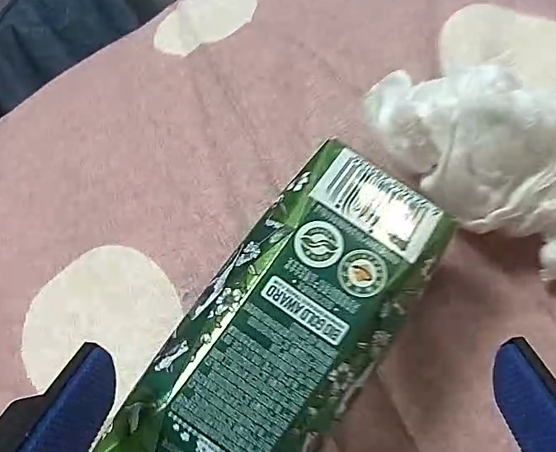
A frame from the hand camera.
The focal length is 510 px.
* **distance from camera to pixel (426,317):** 6.4 inches
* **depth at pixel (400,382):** 6.3 inches
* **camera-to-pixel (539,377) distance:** 3.5 inches
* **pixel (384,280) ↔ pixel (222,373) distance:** 1.8 inches
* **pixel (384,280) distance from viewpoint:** 4.9 inches
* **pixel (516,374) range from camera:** 3.8 inches
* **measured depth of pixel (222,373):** 4.6 inches
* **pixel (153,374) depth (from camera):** 4.6 inches
